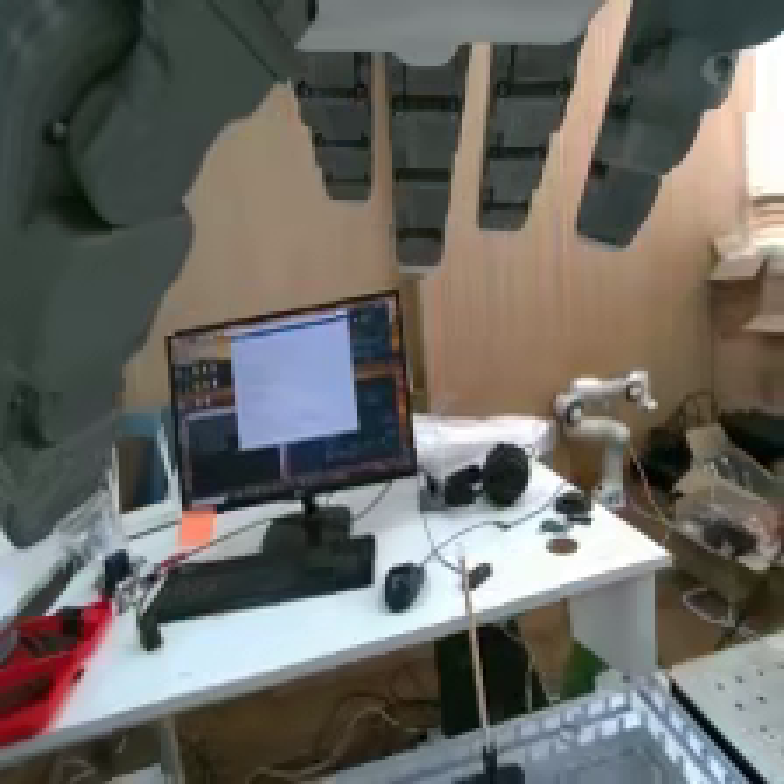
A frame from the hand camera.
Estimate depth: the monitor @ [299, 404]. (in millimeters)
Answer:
1088 mm
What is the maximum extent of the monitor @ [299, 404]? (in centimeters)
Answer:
52.1 cm
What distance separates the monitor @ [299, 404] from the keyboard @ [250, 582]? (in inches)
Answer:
12.2 in
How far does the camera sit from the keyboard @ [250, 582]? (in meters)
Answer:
0.933 m
